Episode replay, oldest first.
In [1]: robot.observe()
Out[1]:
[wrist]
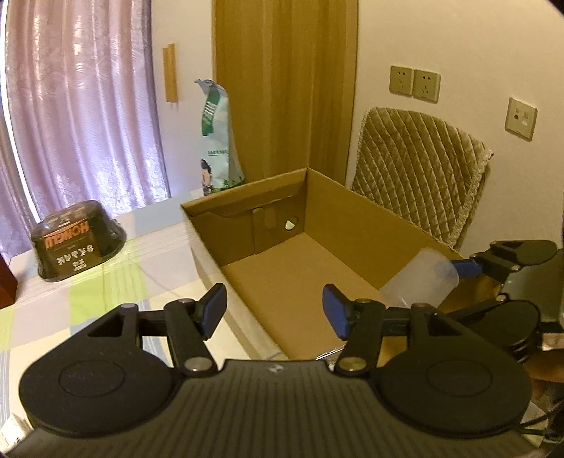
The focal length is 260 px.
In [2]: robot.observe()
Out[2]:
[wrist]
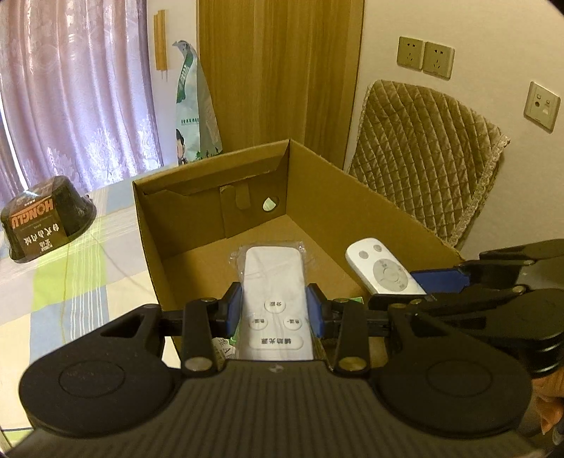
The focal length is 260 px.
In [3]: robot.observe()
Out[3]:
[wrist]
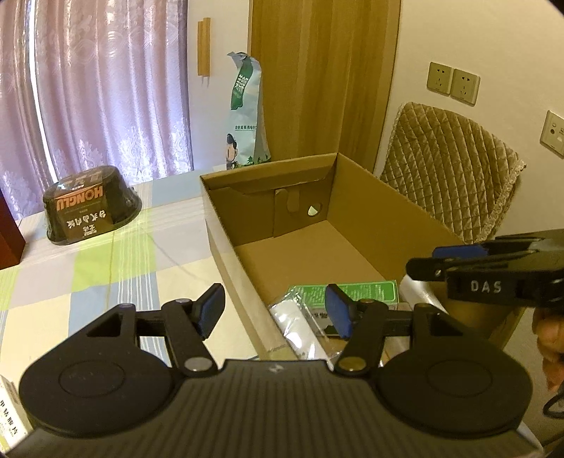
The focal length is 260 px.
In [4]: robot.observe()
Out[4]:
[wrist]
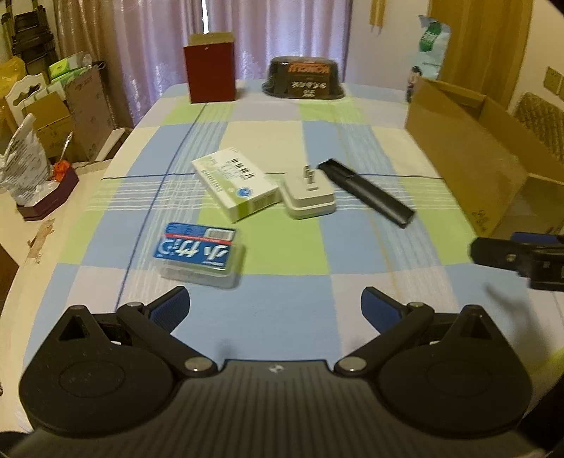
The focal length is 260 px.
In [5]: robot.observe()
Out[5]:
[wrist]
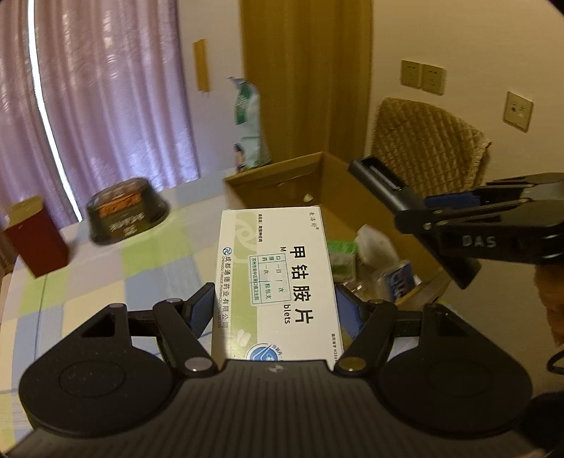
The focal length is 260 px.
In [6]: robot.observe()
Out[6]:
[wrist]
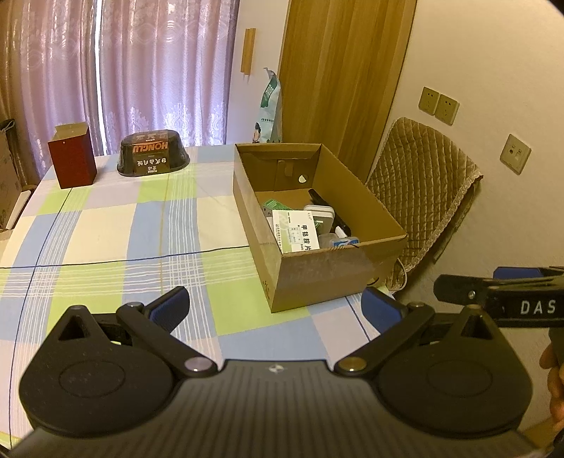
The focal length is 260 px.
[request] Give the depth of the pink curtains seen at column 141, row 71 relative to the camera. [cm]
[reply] 119.3
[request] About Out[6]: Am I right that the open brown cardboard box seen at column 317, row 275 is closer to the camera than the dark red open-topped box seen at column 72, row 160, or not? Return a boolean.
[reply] True
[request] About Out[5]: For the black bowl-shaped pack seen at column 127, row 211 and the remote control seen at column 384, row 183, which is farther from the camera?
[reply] black bowl-shaped pack
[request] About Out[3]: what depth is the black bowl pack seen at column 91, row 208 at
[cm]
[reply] 37.5
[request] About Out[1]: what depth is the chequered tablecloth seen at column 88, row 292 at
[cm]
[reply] 34.5
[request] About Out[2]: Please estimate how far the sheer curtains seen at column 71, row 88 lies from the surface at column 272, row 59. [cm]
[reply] 103.9
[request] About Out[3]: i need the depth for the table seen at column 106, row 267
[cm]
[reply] 34.0
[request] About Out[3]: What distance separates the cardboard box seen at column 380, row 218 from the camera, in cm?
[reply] 33.5
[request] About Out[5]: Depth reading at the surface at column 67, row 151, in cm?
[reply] 105.5
